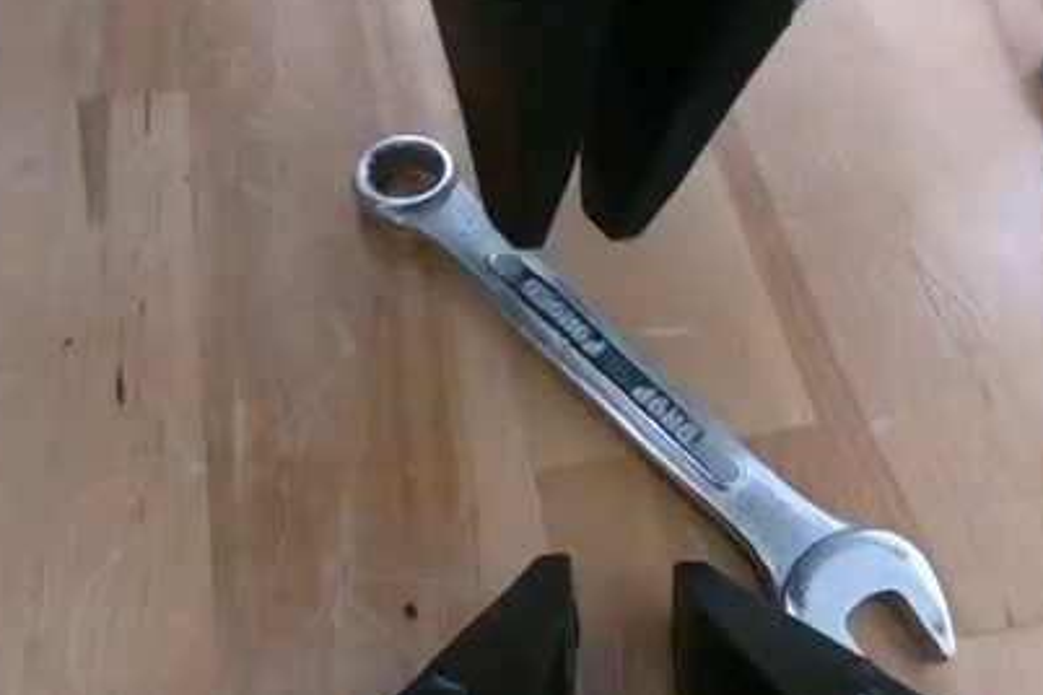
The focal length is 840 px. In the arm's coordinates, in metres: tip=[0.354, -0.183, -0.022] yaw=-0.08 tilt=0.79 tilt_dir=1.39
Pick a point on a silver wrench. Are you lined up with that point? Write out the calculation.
Silver wrench: at (634, 403)
Spot straight below the gripper: (627, 604)
Offset right in the image ≈ 0.001 m
Offset up in the image ≈ 0.026 m
Image right, in the arm's axes = (cos(yaw), sin(yaw)) = (cos(-0.08), sin(-0.08)) = (0.997, -0.080)
Image up, in the arm's axes = (-sin(yaw), cos(yaw)) = (0.080, 0.997)
Move = offset right × image right + offset up × image up = 0.001 × (0.997, -0.080) + 0.026 × (0.080, 0.997) = (0.003, 0.026) m
New position = tip + move = (0.354, -0.183) + (0.003, 0.026) = (0.357, -0.157) m
Distance to move = √(0.003² + 0.026²) = 0.026 m
Lined up (within 0.02 m)? 0.026 ≥ 0.02, so no
